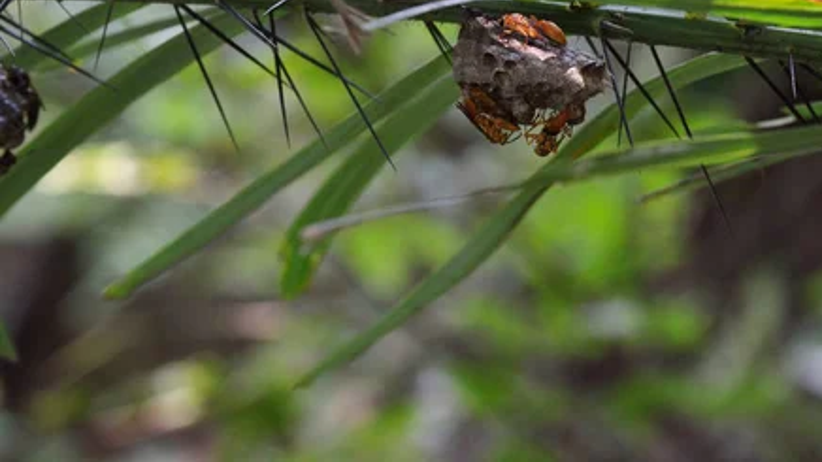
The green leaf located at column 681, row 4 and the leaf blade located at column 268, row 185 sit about 0.175 m from each other.
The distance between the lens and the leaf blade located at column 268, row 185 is 0.513 m.
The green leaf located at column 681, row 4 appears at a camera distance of 0.398 m.
